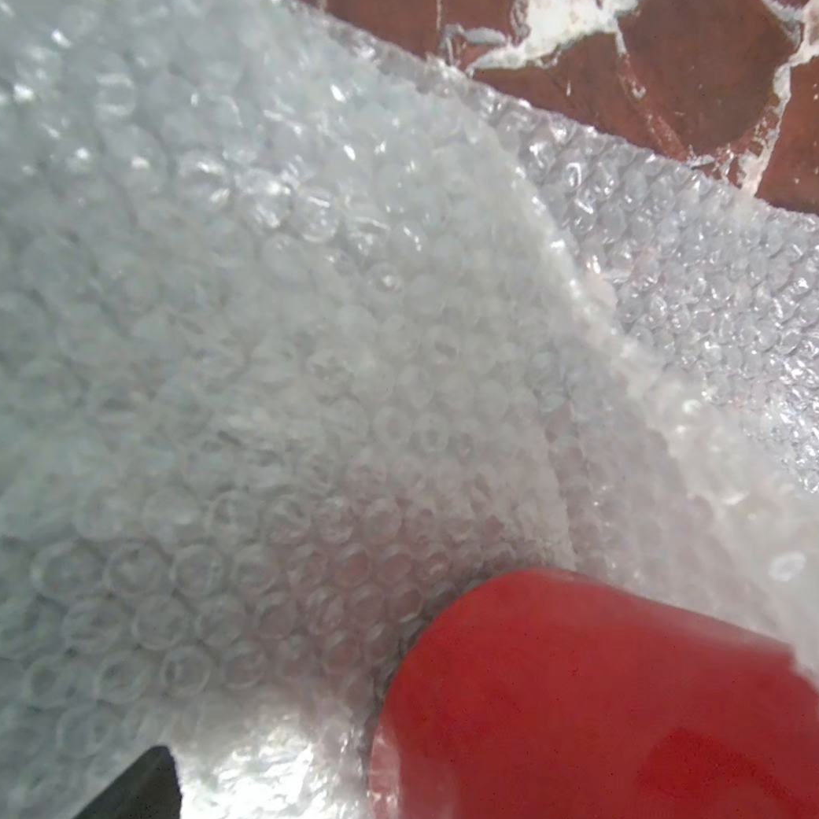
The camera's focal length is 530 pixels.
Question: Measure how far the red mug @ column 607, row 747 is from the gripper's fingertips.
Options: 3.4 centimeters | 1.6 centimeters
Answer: 3.4 centimeters

